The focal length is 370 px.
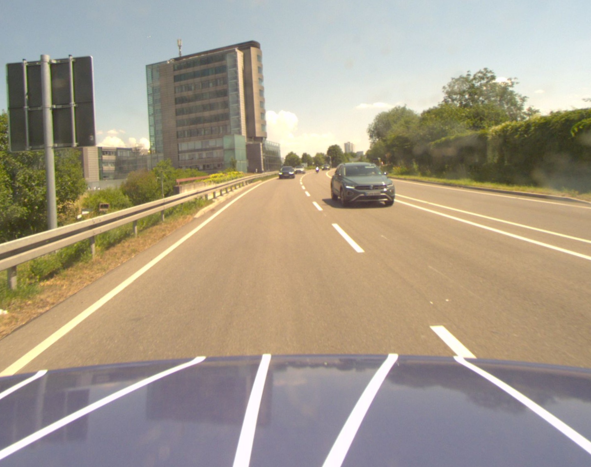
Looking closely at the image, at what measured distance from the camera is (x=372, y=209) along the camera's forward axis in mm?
13659

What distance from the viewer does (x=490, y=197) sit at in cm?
1617

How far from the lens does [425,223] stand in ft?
34.4

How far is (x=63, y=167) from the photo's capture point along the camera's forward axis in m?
20.8

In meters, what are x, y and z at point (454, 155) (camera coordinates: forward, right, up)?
(27.80, 11.56, 5.85)

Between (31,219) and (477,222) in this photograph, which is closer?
(477,222)

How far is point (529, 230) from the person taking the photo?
9123 mm

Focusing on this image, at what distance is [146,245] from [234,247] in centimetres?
210

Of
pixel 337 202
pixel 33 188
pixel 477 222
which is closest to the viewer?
pixel 477 222

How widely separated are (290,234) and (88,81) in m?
5.76

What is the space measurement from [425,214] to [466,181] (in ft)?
42.8

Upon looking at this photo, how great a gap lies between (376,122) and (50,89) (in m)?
71.8

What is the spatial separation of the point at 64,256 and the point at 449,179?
86.2ft

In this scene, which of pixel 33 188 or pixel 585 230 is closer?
pixel 585 230

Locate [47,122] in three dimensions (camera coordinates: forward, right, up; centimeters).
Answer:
(740, -537, 236)

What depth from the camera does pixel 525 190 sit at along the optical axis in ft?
54.7

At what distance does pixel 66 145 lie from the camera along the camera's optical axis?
8957mm

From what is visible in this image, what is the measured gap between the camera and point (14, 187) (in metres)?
19.4

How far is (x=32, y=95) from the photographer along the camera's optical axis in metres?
7.41

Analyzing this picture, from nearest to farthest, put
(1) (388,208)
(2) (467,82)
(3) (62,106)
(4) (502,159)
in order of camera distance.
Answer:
(3) (62,106) → (1) (388,208) → (4) (502,159) → (2) (467,82)

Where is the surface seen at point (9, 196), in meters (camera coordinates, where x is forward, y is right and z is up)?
(17.75, -14.47, 1.84)

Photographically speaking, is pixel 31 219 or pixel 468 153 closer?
pixel 31 219

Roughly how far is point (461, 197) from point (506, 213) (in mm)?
4802
